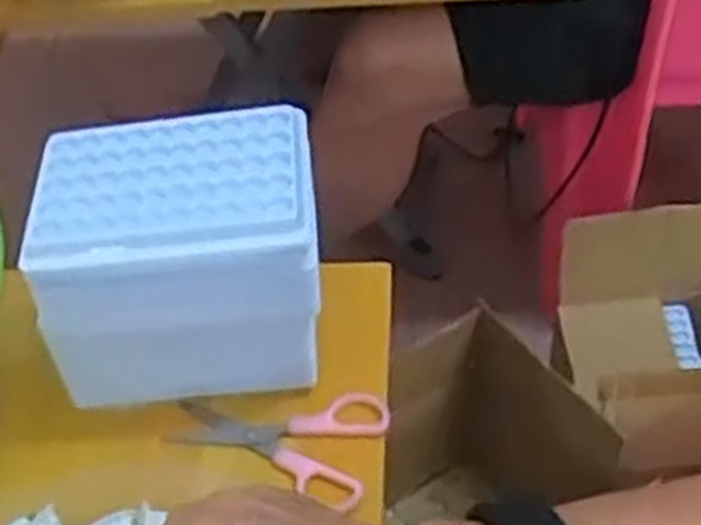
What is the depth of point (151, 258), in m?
0.48
